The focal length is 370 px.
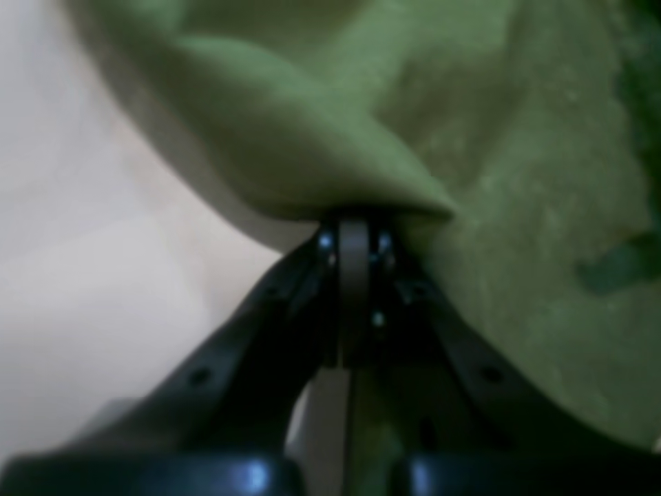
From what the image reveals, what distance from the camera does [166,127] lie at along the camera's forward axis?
0.107 m

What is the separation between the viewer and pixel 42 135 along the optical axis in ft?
0.317

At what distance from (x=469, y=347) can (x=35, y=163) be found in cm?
11.0

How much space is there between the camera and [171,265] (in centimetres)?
10.5

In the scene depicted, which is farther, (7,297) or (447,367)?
(7,297)

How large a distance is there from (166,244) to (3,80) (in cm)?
5.4

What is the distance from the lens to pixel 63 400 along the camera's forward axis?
0.316 ft

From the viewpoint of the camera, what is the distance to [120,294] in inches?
3.95

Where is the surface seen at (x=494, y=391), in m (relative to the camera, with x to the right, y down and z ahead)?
(0.026, 0.023, 0.058)

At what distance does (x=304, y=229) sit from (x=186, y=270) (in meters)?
0.035

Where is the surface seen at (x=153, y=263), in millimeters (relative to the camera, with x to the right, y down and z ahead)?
(-47, 4, 103)

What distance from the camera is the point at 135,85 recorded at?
0.104 meters

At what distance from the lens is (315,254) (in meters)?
0.099

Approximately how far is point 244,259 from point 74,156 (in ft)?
0.164

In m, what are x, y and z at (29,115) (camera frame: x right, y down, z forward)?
(-0.074, -0.033, 0.096)

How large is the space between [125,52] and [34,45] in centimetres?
2.0

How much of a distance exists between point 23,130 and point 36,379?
6.2cm

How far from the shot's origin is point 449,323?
74 millimetres

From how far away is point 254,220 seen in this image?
11.2 cm

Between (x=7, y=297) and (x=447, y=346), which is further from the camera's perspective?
(x=7, y=297)

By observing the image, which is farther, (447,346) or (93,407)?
(93,407)

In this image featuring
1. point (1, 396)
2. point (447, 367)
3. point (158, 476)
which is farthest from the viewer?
point (1, 396)

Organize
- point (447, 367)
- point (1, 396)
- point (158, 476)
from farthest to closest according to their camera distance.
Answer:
point (1, 396) > point (447, 367) > point (158, 476)
